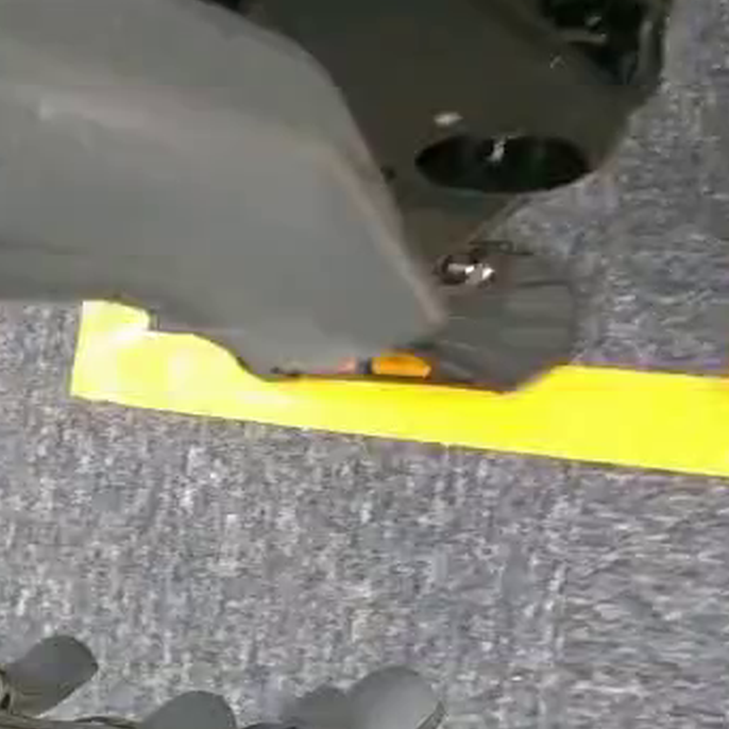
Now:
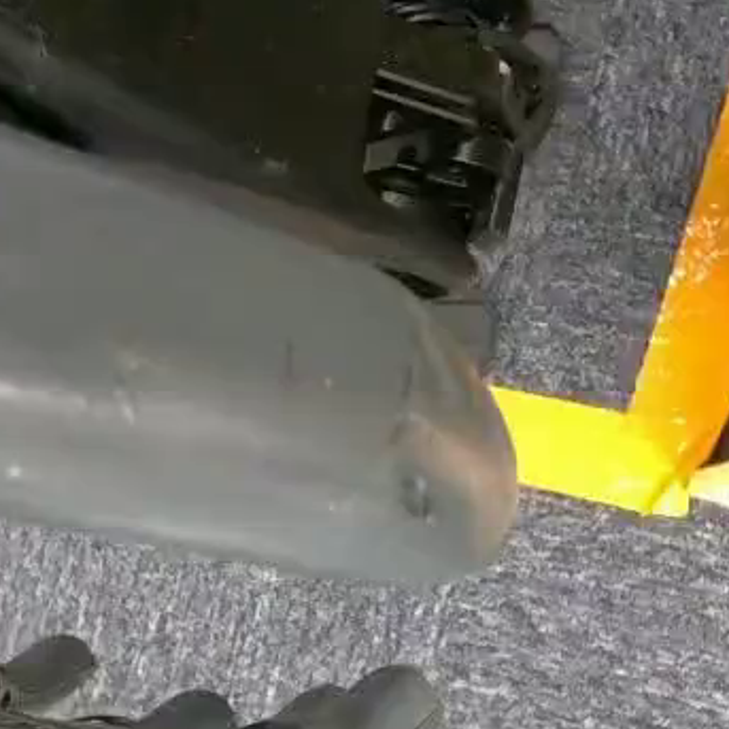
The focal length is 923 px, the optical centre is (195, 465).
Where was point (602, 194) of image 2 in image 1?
[674, 160]
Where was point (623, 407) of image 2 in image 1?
[726, 372]
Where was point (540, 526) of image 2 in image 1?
[651, 507]
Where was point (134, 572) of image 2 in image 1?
[220, 600]
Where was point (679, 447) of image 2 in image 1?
out of view
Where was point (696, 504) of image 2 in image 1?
out of view
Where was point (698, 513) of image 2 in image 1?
out of view
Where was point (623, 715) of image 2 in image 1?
out of view
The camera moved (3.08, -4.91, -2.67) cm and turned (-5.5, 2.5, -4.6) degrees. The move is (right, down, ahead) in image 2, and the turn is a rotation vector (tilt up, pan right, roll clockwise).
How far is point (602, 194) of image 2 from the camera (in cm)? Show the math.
In image 1: (674, 160)
Lens distortion: small
With the camera's turn undone = (674, 160) rotated by (5.5, -2.5, 4.6) degrees = (666, 105)
Shift in y = 105 - 194 = -89 px
Pixels from centre = 105 - 465 = -360 px
Depth = (focal length * move down - pixels from centre * move ahead) / shift = (923 * (-4.91) - (-360) * (-2.67)) / (-89) = (-4531.93 - 961.2) / (-89) = -5493.13 / (-89) = 61.7 cm
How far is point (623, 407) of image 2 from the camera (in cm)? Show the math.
In image 1: (726, 372)
Lens distortion: small
With the camera's turn undone = (726, 372) rotated by (5.5, -2.5, 4.6) degrees = (689, 326)
Shift in y = 326 - 407 = -81 px
Pixels from centre = 326 - 465 = -139 px
Depth = (focal length * move down - pixels from centre * move ahead) / shift = (923 * (-4.91) - (-139) * (-2.67)) / (-81) = (-4531.93 - 371.13) / (-81) = -4903.06 / (-81) = 60.5 cm
